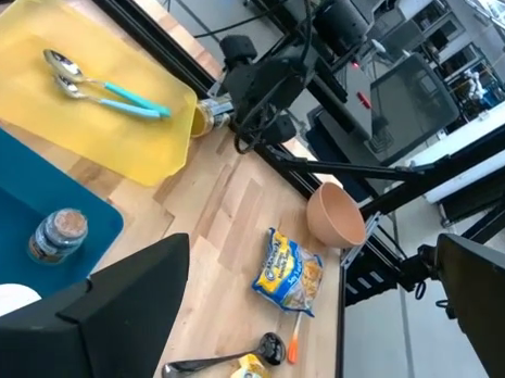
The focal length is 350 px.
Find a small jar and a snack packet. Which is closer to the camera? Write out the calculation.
Small jar: at (59, 236), depth ≈ 32.7 cm
Snack packet: at (288, 280), depth ≈ 55.7 cm
Compare the depths: 32.7 < 55.7
Answer: small jar
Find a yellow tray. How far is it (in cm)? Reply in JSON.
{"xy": [139, 146], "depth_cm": 52.7}
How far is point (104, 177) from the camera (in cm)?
45.9
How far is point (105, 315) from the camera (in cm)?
6.5
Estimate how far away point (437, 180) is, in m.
0.725
